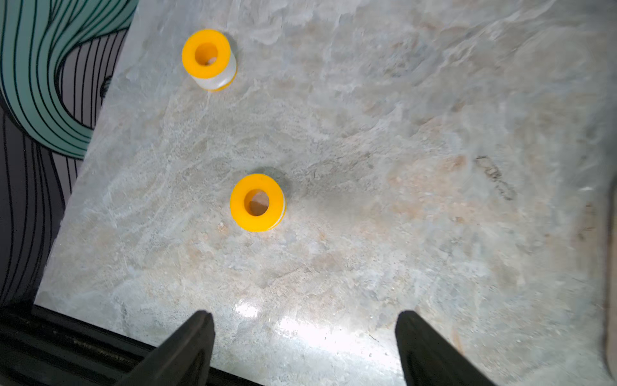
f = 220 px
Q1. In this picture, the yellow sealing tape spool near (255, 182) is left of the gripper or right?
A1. left

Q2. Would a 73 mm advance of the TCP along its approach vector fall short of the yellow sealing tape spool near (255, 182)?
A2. yes

